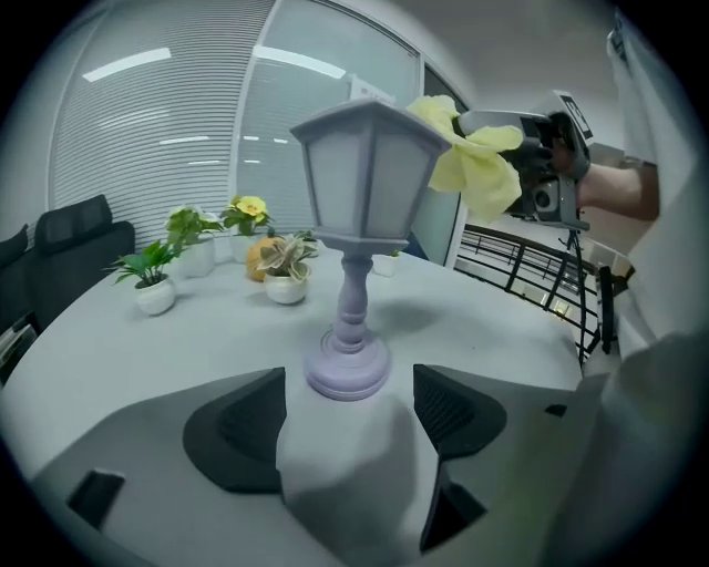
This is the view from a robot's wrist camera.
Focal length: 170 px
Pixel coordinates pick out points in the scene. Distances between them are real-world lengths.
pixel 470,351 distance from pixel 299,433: 18.4 centimetres
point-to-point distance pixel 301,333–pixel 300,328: 0.9 centimetres
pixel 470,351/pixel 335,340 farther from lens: pixel 470,351
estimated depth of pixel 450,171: 11.9 centimetres
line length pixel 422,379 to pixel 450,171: 16.3 centimetres
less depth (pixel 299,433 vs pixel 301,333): pixel 299,433
